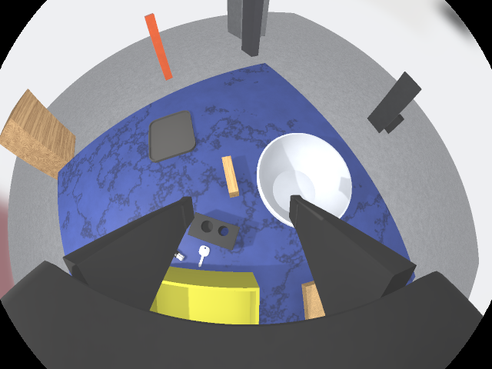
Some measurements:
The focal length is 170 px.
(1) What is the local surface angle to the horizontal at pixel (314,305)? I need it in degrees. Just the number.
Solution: 0
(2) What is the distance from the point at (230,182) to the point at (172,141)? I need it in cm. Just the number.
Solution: 22.3
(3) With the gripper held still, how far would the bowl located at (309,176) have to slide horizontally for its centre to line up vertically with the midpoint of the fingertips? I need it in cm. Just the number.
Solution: 16.0
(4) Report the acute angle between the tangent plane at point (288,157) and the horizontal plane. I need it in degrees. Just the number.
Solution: 57
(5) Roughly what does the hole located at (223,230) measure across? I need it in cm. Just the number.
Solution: 2.1
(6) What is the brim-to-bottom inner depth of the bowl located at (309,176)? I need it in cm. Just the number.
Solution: 9.2
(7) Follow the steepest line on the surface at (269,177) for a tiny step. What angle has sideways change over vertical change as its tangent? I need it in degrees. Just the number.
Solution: 37
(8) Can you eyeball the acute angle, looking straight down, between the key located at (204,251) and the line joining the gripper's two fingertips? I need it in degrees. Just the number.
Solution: 72
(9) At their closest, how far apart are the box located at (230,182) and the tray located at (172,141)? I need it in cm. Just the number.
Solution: 9.4
